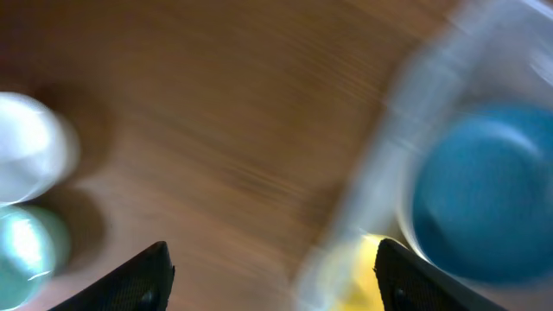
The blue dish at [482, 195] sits 36.2 centimeters from the gripper's fingertips.
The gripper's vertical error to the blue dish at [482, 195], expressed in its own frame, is 12.6 centimeters down.
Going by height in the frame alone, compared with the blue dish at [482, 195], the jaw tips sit lower.
